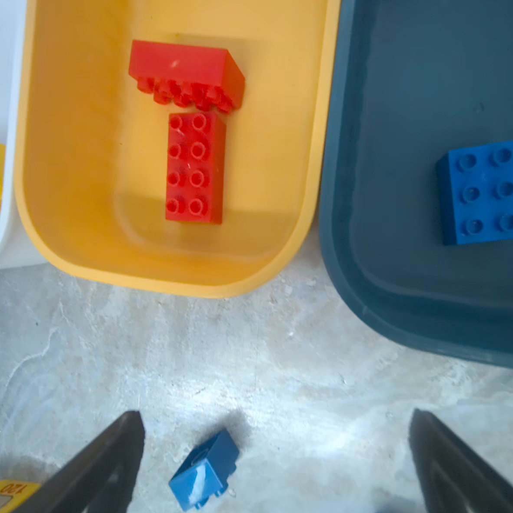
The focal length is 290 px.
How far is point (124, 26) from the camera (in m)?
0.207
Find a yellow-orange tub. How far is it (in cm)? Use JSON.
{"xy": [91, 127], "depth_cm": 19.3}
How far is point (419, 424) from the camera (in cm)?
8.8
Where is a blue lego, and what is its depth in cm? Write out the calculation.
Pixel: (479, 201)
Edges: (474, 147), (483, 241)
Span in pixels = √((483 − 474)² + (241 − 147)²) = 94 px
Physical span ≈ 4.7 cm
Depth = focal length × physical span ÷ span in pixels = 290 × 4.7 ÷ 94 = 14.5 cm
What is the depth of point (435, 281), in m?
0.175
